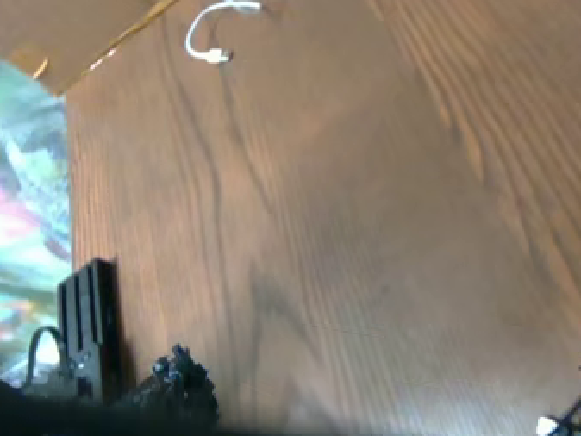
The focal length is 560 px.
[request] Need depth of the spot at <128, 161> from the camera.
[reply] The depth of the spot at <128, 161> is 71.7 cm.
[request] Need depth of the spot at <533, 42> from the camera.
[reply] The depth of the spot at <533, 42> is 44.4 cm.
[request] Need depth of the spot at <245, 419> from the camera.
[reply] The depth of the spot at <245, 419> is 47.5 cm.
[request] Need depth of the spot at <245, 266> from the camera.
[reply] The depth of the spot at <245, 266> is 54.0 cm.
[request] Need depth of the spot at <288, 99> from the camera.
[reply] The depth of the spot at <288, 99> is 59.3 cm.
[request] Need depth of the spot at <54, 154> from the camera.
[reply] The depth of the spot at <54, 154> is 99.4 cm.
